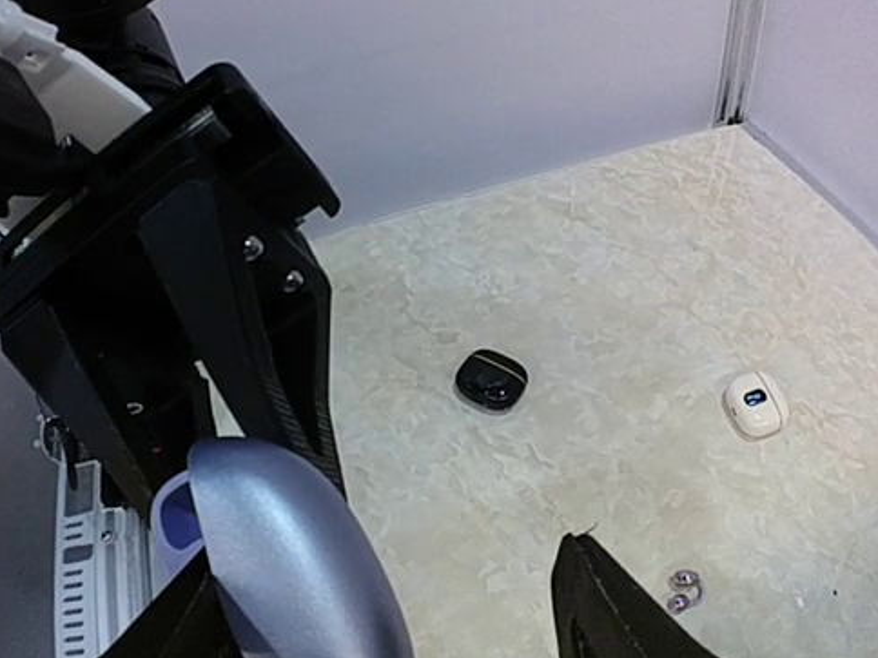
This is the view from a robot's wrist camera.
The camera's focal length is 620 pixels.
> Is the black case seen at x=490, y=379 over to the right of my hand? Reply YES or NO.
YES
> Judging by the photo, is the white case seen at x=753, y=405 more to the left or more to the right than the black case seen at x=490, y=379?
right
